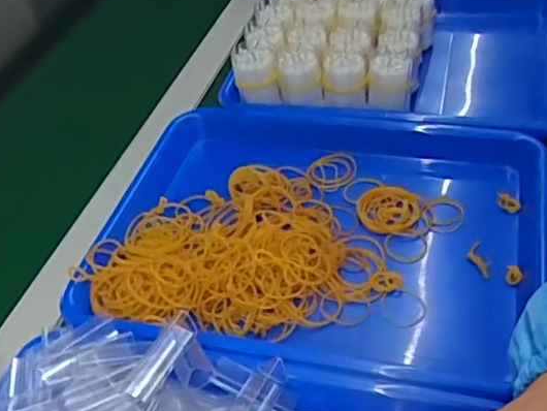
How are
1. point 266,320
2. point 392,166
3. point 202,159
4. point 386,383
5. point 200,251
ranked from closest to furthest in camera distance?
point 386,383 → point 266,320 → point 200,251 → point 392,166 → point 202,159

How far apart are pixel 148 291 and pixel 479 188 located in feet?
0.91

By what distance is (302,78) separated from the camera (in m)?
0.56

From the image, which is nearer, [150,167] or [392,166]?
[392,166]

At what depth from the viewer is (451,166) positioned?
52.2 centimetres

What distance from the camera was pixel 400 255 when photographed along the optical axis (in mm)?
462

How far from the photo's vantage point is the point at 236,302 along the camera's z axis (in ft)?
1.42

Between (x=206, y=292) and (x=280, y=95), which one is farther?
(x=280, y=95)

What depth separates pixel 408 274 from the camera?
450 millimetres

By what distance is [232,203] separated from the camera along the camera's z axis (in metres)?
0.51

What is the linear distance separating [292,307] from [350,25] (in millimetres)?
290

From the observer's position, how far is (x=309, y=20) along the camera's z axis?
0.60 m

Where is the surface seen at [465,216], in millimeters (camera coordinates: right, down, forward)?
(152, 8, 484)

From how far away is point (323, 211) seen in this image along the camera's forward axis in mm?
498

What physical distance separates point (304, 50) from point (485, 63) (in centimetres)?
21.5

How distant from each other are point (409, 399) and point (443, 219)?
0.17 meters

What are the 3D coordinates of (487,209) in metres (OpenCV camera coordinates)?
(0.171, 0.003, 0.489)

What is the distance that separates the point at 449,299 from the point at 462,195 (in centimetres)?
11.0

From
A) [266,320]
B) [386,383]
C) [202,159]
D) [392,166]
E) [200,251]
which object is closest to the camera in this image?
[386,383]

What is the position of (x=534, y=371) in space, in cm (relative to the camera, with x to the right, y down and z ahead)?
(13.0, 8.3, 30.0)

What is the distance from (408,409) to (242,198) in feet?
0.70

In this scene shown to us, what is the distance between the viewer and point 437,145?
20.79 inches

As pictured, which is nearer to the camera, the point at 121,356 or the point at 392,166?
the point at 121,356
